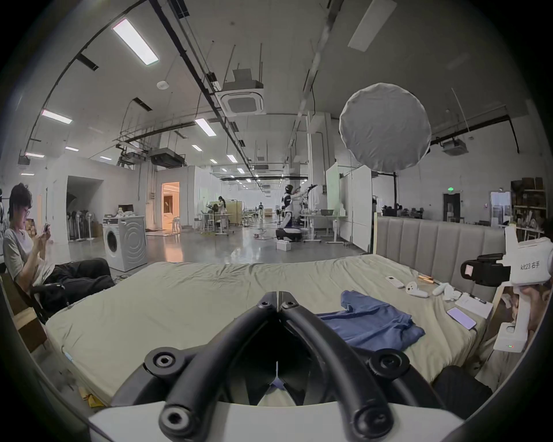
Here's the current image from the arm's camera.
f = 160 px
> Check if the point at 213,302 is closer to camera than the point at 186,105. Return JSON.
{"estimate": true}
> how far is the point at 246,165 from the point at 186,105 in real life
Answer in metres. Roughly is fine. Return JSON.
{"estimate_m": 4.0}
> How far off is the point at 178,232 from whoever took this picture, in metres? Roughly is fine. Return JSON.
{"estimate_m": 5.9}
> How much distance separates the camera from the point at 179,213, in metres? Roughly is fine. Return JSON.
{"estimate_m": 6.7}
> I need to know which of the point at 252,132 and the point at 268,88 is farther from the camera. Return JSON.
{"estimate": "point at 252,132"}
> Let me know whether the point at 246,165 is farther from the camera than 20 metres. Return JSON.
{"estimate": false}
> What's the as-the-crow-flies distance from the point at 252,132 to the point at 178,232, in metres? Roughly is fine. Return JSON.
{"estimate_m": 5.8}
